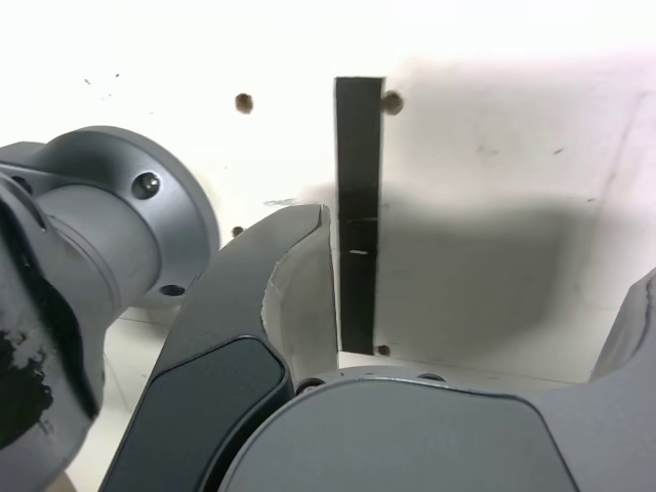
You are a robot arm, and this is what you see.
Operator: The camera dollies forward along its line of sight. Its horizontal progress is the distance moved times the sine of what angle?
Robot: About 32°.
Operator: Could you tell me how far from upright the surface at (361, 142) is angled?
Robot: About 90°.
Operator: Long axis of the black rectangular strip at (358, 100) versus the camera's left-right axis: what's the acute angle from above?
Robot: About 88°.
